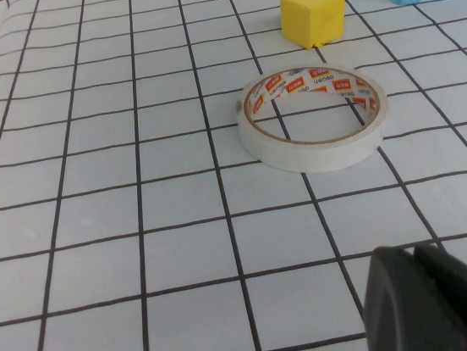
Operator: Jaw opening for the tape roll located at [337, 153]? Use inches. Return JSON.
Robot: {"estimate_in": 3.7}
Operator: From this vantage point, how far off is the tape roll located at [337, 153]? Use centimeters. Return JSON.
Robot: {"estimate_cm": 30.5}
